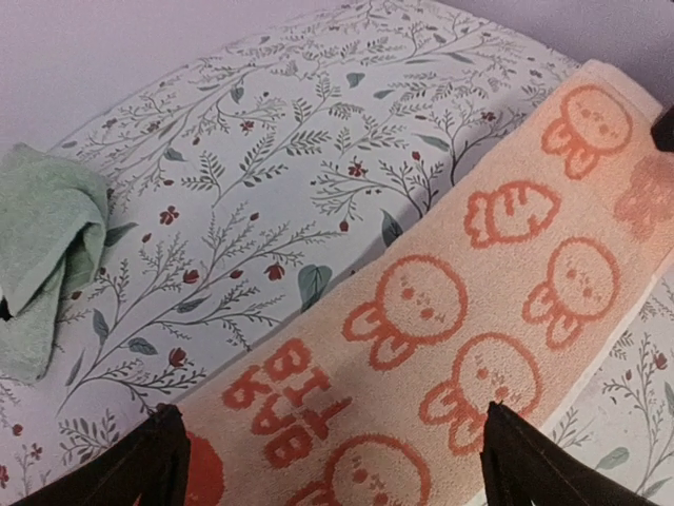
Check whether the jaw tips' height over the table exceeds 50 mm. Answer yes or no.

Yes

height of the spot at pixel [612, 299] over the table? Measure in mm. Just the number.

22

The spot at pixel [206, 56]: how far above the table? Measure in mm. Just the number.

0

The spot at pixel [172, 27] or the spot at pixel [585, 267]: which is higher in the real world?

spot at pixel [172, 27]

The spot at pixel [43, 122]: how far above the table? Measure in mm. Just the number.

35

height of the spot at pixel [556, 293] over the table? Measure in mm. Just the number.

17

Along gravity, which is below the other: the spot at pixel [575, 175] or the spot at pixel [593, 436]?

spot at pixel [593, 436]

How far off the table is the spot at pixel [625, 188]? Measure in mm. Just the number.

54

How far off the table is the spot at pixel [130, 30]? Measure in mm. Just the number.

76

